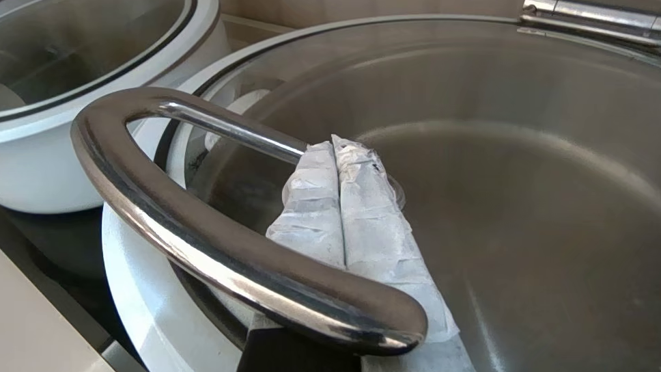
Measured from the camera, point 159,33 is 49 centimetres away.
As for point 104,303 and point 507,7, the farther away is point 507,7.
Looking at point 480,127 and point 10,182, the one further back is point 10,182.
